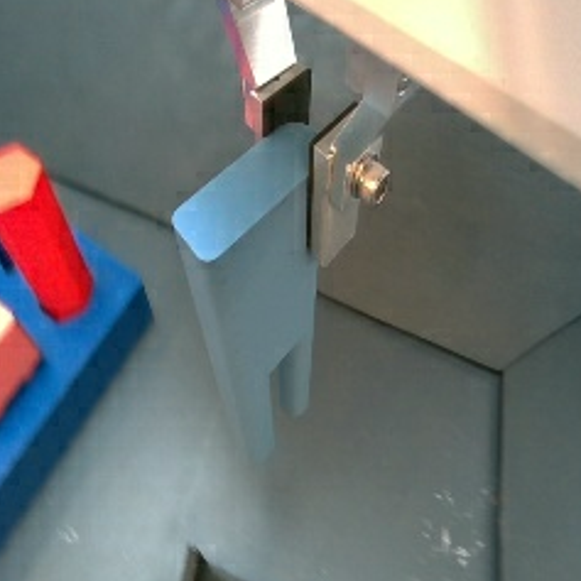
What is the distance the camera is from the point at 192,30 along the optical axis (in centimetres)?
36.9

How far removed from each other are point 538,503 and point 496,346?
10.9 cm

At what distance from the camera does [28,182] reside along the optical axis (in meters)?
0.234

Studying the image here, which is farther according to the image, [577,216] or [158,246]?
[158,246]

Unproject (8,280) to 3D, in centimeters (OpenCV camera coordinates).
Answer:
(-23.7, -0.6, 31.7)

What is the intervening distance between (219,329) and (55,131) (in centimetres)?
38.8

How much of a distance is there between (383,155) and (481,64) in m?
0.305

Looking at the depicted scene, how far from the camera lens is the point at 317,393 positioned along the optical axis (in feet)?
1.169

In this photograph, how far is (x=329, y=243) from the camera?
0.456ft

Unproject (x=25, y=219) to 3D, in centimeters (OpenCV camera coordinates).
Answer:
(-16.7, -3.4, 23.7)

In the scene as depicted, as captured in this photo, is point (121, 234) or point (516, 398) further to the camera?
point (121, 234)

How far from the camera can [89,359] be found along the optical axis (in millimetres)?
298

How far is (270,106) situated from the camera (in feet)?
0.433

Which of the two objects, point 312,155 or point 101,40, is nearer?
point 312,155

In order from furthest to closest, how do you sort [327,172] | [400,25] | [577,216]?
[577,216]
[327,172]
[400,25]

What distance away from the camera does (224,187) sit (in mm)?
125

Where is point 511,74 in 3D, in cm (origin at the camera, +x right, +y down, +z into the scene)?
(3.6, -2.7, 6.2)

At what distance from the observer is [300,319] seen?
18.2cm

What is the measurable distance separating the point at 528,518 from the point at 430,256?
0.182 metres

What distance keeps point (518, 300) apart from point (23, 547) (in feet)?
1.455

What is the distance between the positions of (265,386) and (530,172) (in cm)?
29.0

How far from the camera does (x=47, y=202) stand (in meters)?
0.248

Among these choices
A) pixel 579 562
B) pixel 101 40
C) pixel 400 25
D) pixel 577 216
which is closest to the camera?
pixel 400 25
